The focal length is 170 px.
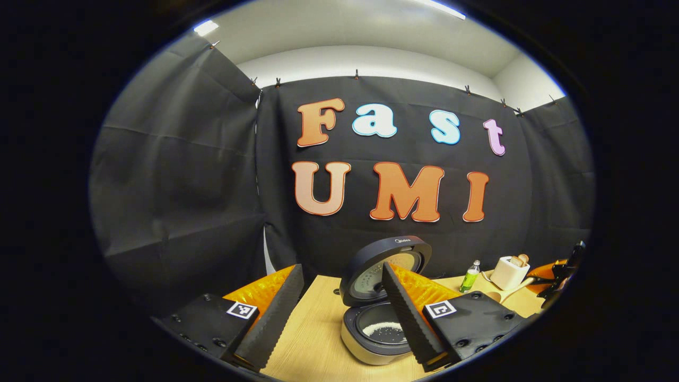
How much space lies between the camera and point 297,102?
3.039 feet

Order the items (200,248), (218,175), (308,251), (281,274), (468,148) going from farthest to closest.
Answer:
(308,251)
(468,148)
(218,175)
(200,248)
(281,274)

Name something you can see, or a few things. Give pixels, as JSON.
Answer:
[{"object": "rice cooker", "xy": [377, 329]}, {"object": "wooden spoon", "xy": [505, 294]}, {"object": "wooden table", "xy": [313, 339]}]

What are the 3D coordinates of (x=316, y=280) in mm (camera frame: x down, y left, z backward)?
(526, 121, -795)

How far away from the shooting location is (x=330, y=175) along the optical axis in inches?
35.48

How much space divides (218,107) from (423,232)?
1.293 metres

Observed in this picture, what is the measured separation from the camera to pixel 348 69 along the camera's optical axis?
867 millimetres

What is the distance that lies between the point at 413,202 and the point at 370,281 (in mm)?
562

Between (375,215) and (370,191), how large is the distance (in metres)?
0.139

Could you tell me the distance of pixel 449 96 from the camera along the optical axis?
28.64 inches

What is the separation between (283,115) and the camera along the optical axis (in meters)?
0.948

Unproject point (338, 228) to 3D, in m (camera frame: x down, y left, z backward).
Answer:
(0.214, 0.008, -0.906)

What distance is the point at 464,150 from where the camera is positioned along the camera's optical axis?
72.8 centimetres

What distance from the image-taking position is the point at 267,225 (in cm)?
101.5

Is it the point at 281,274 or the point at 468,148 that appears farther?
the point at 468,148

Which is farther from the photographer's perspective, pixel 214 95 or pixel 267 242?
pixel 267 242

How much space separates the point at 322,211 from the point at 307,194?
13.8cm

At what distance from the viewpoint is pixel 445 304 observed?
6.3 cm
